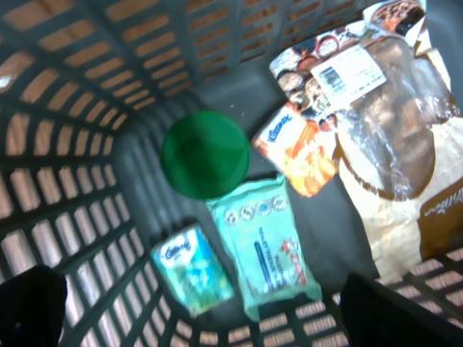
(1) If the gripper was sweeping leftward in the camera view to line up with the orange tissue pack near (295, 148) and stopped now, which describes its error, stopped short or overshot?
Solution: Overshot
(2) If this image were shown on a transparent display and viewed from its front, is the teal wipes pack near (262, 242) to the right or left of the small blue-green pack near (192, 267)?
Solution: Right
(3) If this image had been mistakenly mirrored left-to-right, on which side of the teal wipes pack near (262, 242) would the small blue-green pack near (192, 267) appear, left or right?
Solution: Right
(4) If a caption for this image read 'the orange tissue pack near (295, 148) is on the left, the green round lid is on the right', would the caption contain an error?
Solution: Yes
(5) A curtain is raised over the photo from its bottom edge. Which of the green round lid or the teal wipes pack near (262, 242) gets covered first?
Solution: The teal wipes pack
